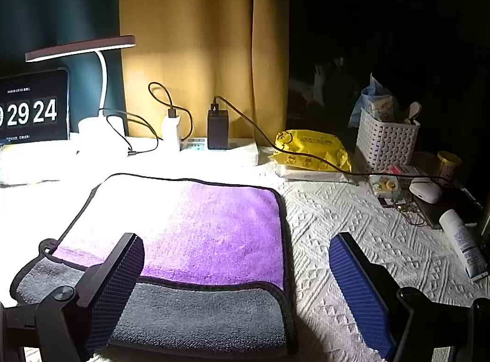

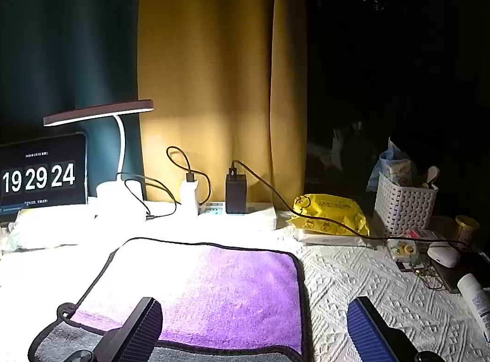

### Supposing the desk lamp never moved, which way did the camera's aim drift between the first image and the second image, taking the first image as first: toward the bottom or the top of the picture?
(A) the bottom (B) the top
B

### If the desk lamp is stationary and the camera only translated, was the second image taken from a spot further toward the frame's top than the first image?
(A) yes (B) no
A

